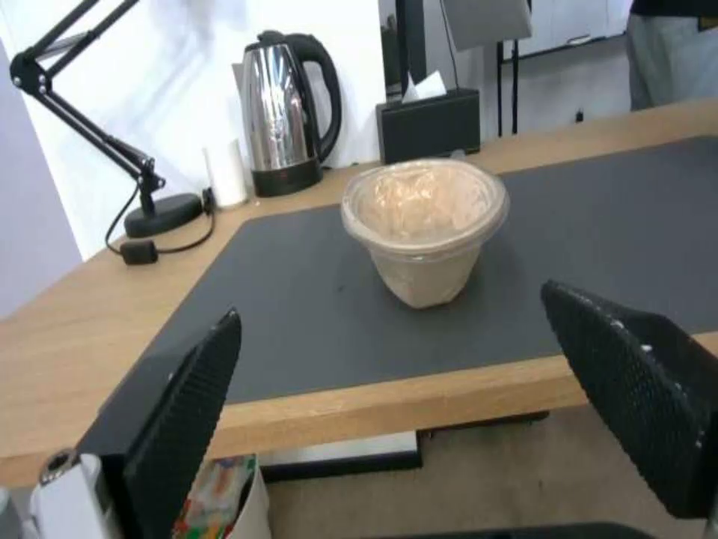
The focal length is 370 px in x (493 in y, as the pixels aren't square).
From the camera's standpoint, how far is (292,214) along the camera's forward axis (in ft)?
2.034

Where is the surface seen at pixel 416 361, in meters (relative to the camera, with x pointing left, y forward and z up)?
(-0.043, 0.271, -0.048)

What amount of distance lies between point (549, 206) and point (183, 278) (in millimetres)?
473

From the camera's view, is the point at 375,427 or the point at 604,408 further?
the point at 375,427

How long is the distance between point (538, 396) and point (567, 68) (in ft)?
9.890

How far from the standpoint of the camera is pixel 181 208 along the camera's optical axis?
68.7 cm

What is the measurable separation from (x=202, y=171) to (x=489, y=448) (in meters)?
1.057

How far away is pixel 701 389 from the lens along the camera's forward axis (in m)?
0.071

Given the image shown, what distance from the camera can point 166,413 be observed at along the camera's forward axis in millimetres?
75

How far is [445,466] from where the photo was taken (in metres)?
1.157

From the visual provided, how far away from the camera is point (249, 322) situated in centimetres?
35.5

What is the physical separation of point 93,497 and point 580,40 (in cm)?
308.1

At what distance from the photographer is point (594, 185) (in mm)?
487

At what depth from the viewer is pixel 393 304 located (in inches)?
13.39

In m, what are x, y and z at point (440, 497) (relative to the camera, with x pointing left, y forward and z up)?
(-0.244, 1.076, -0.495)

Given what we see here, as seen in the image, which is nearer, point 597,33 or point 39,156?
point 39,156

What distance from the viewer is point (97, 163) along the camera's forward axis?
2.885 feet

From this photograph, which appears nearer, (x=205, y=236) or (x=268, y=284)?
(x=268, y=284)

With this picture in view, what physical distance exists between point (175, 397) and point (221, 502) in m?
0.966

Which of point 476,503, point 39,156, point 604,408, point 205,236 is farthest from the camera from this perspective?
point 476,503

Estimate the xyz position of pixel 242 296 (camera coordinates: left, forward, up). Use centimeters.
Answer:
(12.5, 39.9, -1.9)

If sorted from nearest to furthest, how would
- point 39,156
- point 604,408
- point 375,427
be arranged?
point 604,408 < point 375,427 < point 39,156

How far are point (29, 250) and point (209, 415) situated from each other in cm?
104.1
